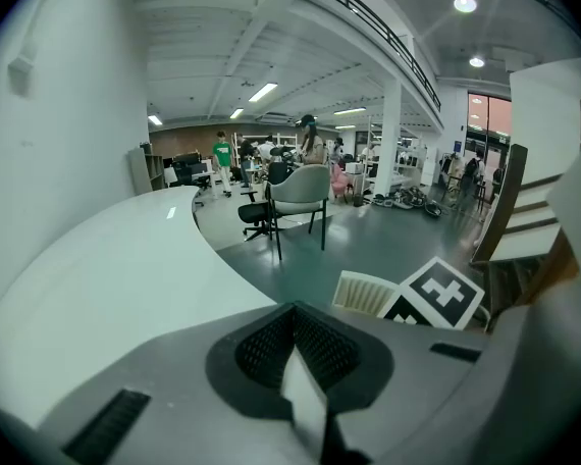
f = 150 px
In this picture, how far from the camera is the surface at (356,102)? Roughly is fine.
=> 361 centimetres
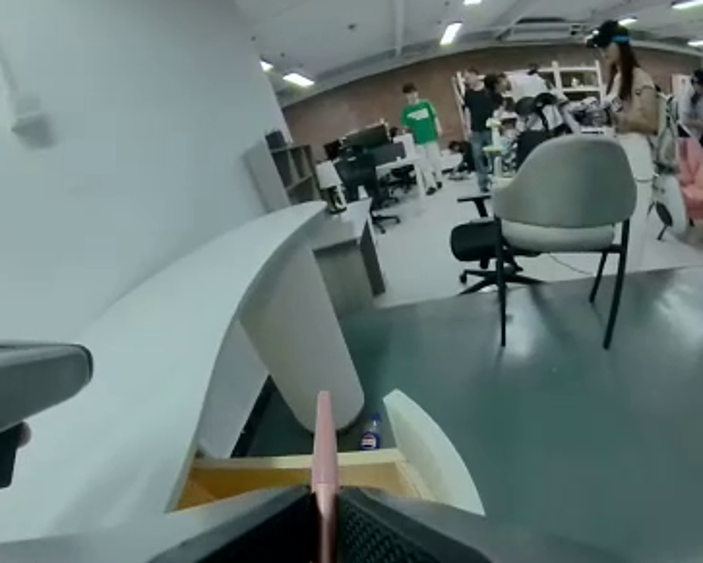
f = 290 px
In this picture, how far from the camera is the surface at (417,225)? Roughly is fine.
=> 355 centimetres
